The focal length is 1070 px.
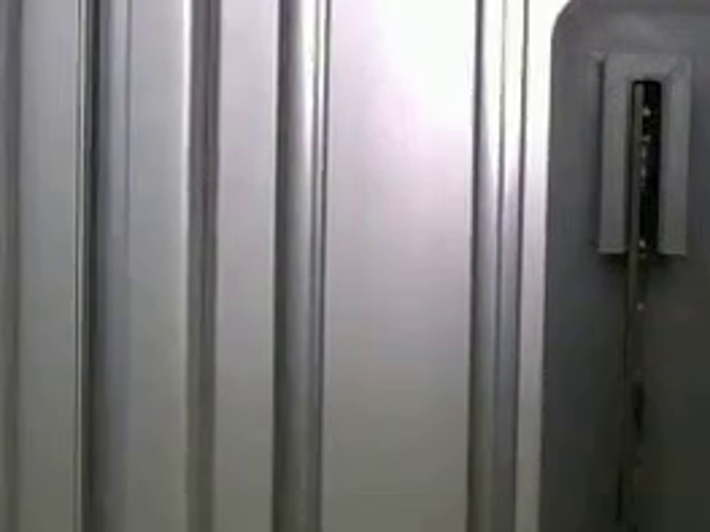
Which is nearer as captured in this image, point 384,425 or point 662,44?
point 662,44

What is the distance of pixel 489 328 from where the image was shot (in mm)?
218

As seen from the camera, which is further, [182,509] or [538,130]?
[182,509]

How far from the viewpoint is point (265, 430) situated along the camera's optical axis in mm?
226

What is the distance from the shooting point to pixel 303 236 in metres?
0.224

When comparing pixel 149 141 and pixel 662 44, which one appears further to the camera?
pixel 149 141

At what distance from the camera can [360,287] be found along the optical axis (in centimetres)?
22.1

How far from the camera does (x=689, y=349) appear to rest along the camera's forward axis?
0.654 ft

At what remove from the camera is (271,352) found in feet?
0.738

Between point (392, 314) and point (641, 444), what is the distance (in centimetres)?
5.6

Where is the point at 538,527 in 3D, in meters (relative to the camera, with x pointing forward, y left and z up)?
(0.216, -0.037, -0.053)

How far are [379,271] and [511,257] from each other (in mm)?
27

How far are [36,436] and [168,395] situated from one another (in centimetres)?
2.8

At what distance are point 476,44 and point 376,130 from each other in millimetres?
27

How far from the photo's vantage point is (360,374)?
22.2cm

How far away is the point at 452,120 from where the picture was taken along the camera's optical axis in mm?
215

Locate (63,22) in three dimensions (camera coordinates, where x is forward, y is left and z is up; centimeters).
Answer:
(22.7, 5.8, 5.0)

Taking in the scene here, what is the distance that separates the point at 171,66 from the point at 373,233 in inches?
2.10

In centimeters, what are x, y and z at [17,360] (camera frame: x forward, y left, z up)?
(23.4, 6.8, -1.9)

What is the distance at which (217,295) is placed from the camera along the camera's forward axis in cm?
22.7

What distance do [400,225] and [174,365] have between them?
2.16 inches
